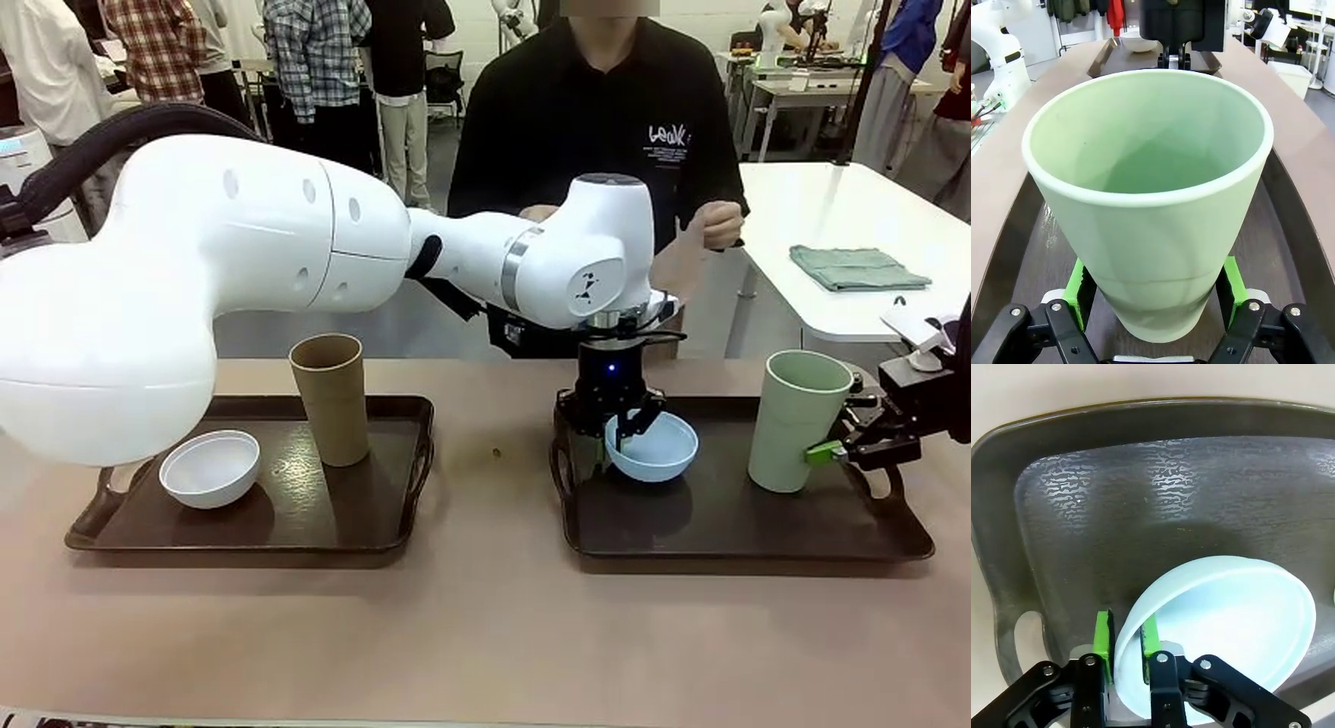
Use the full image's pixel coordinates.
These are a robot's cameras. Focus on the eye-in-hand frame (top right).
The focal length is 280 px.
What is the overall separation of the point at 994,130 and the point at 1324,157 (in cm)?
54.8

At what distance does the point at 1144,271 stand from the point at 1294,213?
211 mm

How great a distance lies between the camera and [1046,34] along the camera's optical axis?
3506mm

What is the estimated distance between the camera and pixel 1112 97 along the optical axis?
0.109 meters

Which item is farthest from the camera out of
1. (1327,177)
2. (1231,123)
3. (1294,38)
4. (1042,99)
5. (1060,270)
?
(1294,38)

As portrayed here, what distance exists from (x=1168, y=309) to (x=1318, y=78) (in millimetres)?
3418

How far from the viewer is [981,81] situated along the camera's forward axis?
3.592 meters

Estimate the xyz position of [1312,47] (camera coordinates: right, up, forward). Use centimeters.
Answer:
(177.0, 151.2, 246.0)

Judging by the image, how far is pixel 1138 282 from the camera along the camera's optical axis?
0.088 meters

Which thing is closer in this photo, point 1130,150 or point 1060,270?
point 1130,150

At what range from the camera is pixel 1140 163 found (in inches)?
5.13

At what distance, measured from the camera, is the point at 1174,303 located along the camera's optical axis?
105mm

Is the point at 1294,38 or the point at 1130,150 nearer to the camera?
the point at 1130,150

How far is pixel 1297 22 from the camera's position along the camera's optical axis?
2.302 meters

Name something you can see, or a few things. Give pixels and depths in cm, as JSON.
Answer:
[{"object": "cup", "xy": [1148, 181], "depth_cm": 13.6}]

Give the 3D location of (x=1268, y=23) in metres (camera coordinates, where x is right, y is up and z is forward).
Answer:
(0.119, 0.165, 0.236)

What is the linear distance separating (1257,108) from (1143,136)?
55 mm

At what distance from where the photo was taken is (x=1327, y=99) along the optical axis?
2397mm
